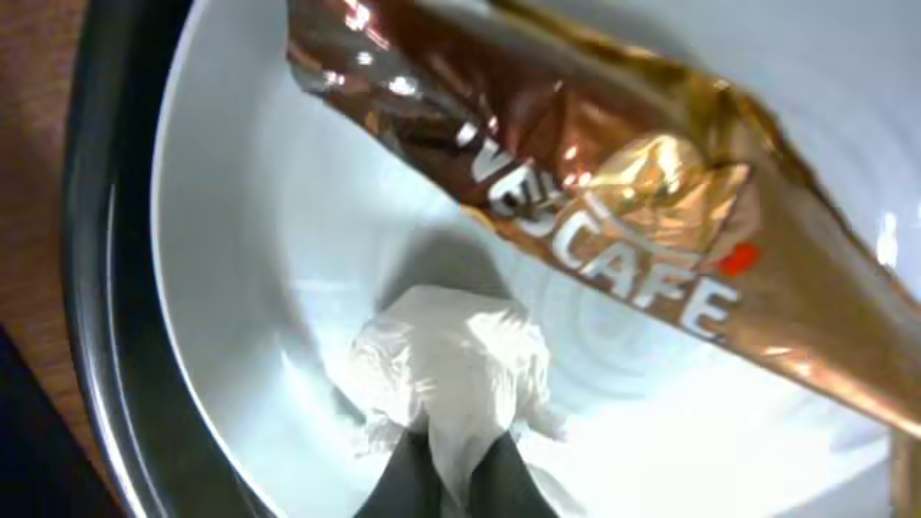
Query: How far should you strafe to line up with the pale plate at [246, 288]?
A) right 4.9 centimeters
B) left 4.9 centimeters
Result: B) left 4.9 centimeters
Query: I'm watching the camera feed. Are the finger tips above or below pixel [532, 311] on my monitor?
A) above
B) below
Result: B) below
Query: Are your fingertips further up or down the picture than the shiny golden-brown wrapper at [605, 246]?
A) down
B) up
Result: A) down
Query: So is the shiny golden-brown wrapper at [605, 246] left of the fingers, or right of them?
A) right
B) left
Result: A) right
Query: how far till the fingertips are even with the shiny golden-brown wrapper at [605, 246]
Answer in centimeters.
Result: 1.4 centimeters
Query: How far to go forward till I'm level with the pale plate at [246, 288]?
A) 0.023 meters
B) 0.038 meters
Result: A) 0.023 meters
